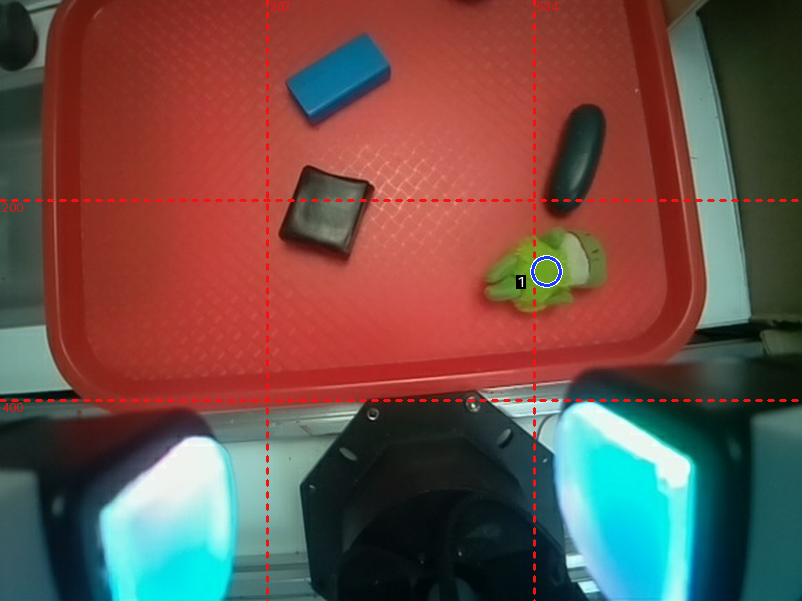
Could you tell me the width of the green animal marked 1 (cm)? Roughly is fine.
about 4 cm
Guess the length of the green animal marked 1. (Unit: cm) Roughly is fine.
about 7 cm
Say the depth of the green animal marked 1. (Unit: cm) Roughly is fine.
about 26 cm
